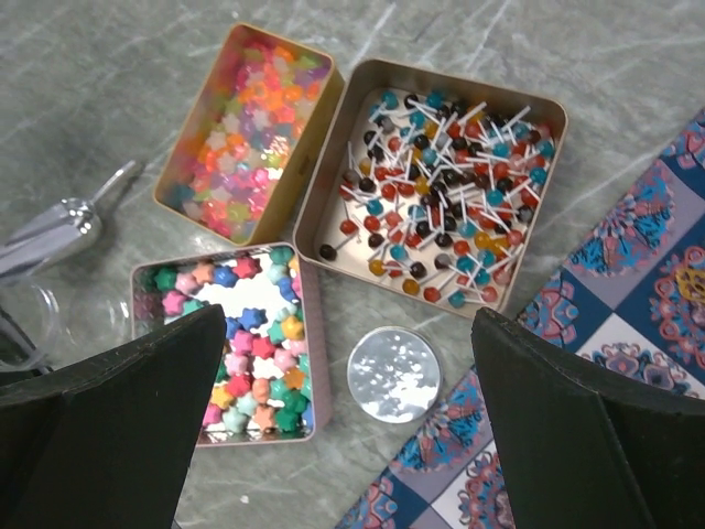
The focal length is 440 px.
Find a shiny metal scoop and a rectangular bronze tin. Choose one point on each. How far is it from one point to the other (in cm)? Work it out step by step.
Shiny metal scoop: at (67, 228), depth ≈ 46.8 cm
Rectangular bronze tin: at (322, 214), depth ≈ 41.5 cm
Difference in the image plane ≈ 28.3 cm
Depth difference = 46.8 - 41.5 = 5.3 cm
Total distance = √(difference in the image plane² + depth difference²) = √(28.3² + 5.3²) = 28.8 cm
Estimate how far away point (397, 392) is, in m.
0.386
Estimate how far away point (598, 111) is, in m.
0.378
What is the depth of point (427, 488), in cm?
38.1
